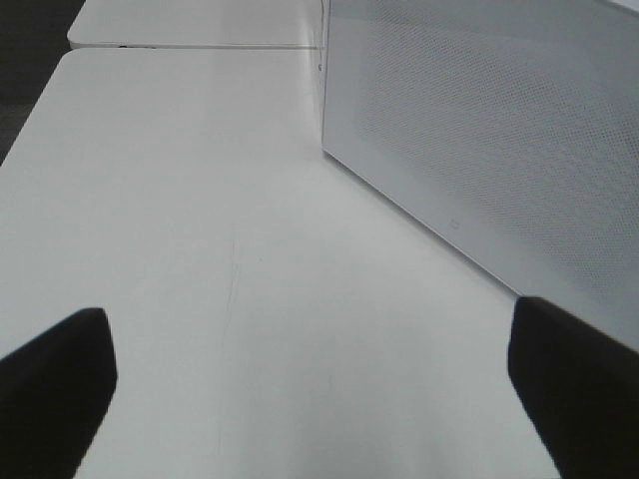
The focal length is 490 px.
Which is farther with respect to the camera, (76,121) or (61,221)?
(76,121)

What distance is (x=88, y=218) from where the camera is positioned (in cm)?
45.7

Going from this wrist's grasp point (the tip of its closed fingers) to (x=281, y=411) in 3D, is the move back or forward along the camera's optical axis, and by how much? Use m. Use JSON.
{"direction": "forward", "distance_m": 0.218}

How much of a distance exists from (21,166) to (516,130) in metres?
0.467

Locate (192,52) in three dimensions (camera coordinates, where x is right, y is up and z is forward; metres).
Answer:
(-0.165, 0.218, 0.652)

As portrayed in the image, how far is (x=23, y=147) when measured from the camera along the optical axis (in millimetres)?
524

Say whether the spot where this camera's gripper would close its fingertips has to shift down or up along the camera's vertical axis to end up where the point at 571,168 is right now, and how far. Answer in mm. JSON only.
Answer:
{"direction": "up", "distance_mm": 62}

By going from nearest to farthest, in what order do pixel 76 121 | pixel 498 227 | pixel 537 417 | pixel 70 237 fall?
1. pixel 537 417
2. pixel 498 227
3. pixel 70 237
4. pixel 76 121

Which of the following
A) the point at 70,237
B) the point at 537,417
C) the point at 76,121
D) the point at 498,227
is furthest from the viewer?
the point at 76,121

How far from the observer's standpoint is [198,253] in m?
0.430

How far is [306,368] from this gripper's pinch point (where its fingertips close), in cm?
25.2

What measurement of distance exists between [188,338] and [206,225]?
0.378ft

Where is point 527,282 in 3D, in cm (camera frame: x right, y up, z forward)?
(16.4, -5.1, 38.8)

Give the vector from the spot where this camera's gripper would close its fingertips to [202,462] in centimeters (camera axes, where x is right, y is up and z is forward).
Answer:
(-7.3, -12.4, 19.6)

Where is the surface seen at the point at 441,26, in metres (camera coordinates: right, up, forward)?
(0.083, 0.128, 0.333)

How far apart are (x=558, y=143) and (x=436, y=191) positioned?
12.5 centimetres

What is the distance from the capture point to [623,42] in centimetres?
24.9

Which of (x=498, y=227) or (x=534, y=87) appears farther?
(x=498, y=227)

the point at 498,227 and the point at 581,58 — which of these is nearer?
the point at 581,58

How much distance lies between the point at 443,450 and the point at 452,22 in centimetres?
27.9

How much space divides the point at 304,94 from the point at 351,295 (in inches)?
11.31

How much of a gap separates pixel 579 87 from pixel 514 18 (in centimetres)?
5.5

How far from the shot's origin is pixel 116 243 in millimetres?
436

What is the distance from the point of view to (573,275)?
344mm

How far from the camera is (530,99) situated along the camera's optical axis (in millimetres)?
305

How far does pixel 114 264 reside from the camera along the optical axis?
1.382 ft

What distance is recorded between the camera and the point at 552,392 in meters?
0.104
